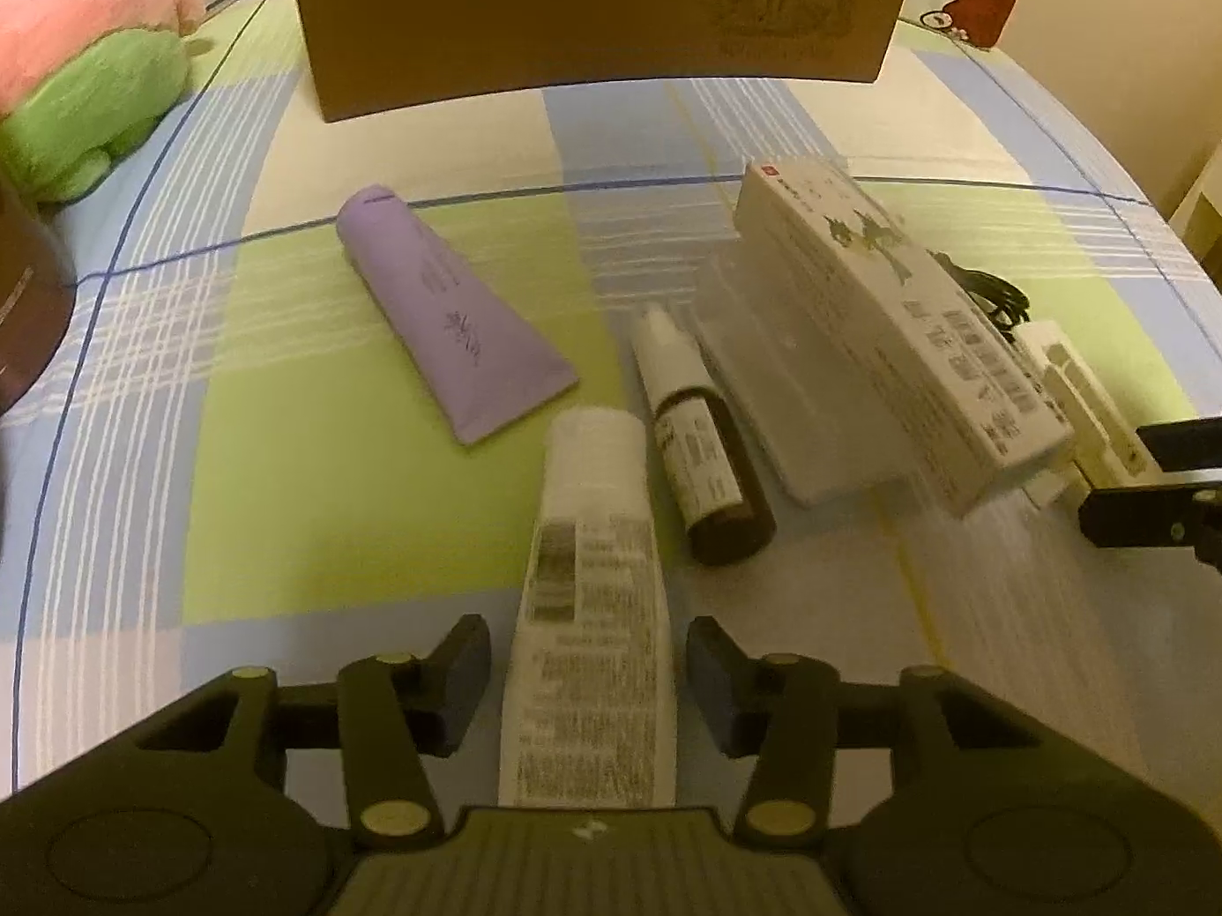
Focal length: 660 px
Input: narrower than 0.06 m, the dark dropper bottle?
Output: yes
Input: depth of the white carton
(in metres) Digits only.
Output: 0.159
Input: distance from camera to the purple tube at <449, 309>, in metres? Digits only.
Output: 0.212
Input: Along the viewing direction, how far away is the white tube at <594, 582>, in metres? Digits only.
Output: 0.151
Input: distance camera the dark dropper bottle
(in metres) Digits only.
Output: 0.181
